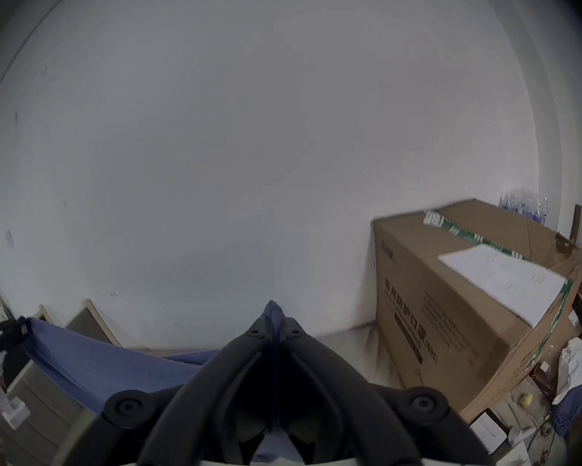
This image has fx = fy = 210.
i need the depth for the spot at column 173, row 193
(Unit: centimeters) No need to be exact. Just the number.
66
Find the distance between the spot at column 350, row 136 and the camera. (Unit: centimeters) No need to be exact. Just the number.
63
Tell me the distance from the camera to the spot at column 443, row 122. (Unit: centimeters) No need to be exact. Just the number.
61
